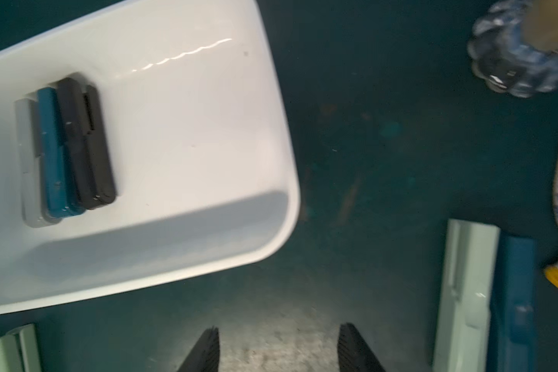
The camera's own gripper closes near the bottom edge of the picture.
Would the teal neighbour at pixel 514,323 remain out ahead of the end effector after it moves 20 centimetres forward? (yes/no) no
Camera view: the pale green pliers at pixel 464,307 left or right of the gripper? right
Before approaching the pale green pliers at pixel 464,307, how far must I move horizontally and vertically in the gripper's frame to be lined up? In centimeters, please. 16.3 centimetres right, 8.4 centimetres down
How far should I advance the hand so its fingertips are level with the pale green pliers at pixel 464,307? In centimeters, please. ~10.0 centimetres
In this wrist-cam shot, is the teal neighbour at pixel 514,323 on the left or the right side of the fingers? right
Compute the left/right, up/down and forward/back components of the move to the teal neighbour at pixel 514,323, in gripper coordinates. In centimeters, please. 20.0 centimetres right, 8.9 centimetres down, 9.0 centimetres forward
